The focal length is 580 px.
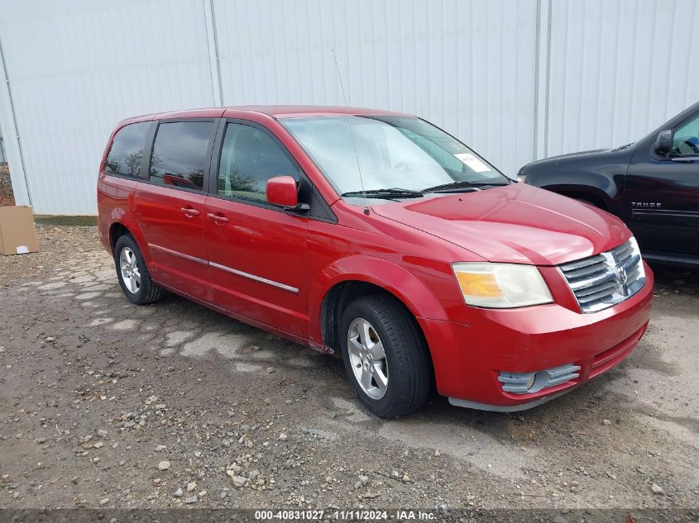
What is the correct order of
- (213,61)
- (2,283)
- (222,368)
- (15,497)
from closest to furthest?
(15,497) → (222,368) → (2,283) → (213,61)

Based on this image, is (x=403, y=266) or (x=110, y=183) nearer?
(x=403, y=266)

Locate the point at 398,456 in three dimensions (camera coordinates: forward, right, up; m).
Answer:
(2.79, 0.24, -0.94)

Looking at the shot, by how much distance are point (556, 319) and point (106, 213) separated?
4360 mm

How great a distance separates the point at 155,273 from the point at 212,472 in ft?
8.49

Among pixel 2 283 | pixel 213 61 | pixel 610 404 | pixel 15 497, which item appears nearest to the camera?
pixel 15 497

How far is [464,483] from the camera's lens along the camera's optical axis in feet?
8.44

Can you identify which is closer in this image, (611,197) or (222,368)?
(222,368)

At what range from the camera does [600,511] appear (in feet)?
7.74

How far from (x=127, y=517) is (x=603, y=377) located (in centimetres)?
271

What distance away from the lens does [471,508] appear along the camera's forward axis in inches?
95.1

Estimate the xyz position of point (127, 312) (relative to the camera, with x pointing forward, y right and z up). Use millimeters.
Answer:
(5246, -2012, -465)

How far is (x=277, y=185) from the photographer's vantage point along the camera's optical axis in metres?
3.29

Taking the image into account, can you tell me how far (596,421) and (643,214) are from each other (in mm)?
2602

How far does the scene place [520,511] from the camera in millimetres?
2385

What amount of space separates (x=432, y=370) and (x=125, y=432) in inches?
67.2

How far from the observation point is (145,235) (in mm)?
4902

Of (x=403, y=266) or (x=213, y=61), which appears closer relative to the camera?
(x=403, y=266)

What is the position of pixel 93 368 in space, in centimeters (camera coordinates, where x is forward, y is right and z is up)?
(403, -179, -75)

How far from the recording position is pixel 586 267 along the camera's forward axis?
2.87m

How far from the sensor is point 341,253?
3154mm

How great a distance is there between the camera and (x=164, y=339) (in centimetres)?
451

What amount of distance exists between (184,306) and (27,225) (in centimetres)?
413
